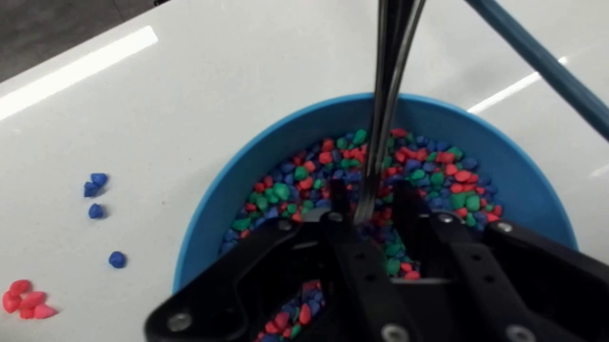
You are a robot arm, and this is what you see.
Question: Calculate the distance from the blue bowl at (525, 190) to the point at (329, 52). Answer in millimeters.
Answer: It's about 132 mm.

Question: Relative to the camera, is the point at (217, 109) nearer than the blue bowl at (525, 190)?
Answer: no

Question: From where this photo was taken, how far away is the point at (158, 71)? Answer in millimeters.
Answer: Estimated at 209 mm.

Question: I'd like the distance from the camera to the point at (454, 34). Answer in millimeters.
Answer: It's roughly 221 mm from the lens.

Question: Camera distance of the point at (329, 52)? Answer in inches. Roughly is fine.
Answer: That's 9 in.

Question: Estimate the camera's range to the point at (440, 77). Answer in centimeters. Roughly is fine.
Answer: About 22 cm.

